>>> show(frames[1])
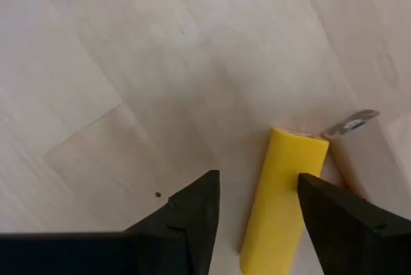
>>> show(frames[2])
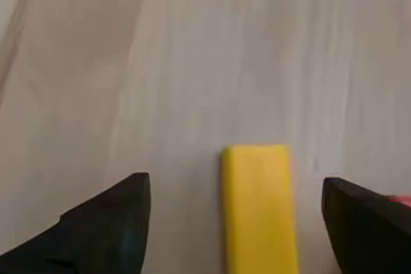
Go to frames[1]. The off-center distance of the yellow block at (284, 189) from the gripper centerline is 1.2 centimetres right.
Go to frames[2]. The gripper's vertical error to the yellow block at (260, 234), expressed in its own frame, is 2.9 centimetres down.
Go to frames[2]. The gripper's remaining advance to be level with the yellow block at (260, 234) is 1.9 centimetres.
